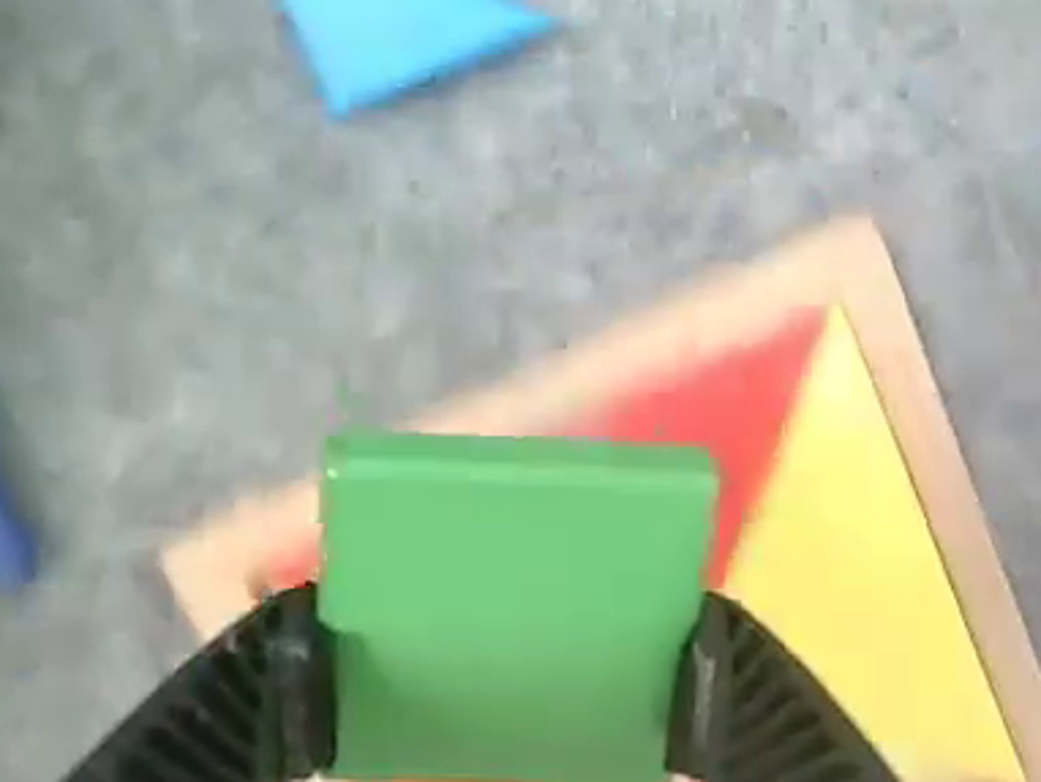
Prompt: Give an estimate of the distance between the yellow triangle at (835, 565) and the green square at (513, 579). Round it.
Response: 4 in.

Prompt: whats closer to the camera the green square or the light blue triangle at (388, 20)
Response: The green square.

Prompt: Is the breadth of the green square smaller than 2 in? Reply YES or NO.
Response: YES.

